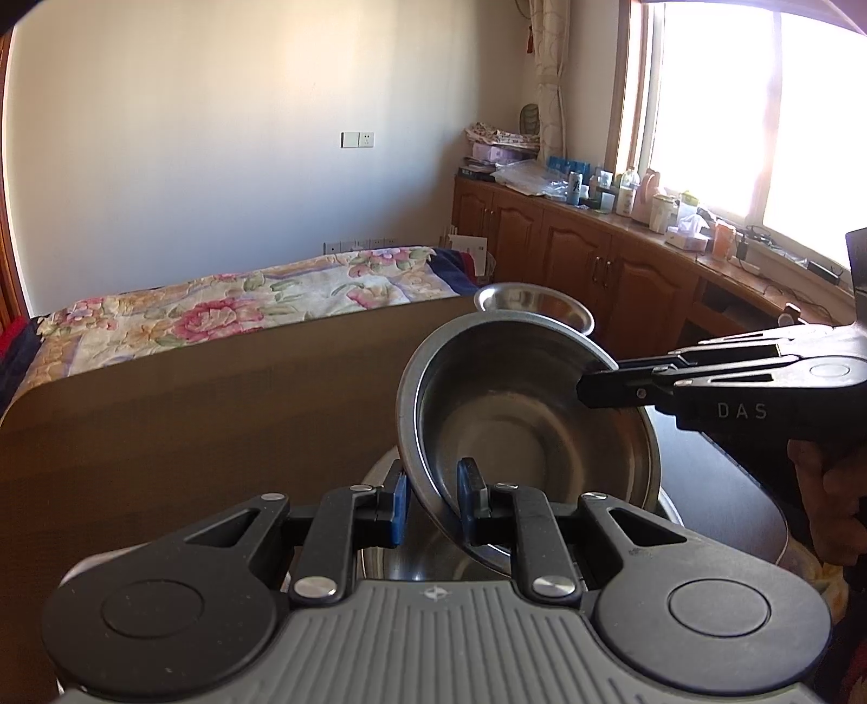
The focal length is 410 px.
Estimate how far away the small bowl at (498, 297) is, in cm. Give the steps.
True size ≈ 13.2 cm
Opposite edges: (477, 290), (593, 317)
Apparent size = sqrt((593 - 477)^2 + (317 - 290)^2) = 119 px
Distance = focal length * true size / apparent size = 410 * 13.2 / 119 = 45.5 cm
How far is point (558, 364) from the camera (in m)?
0.200
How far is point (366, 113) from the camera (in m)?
1.690
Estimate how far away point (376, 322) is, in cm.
44.2
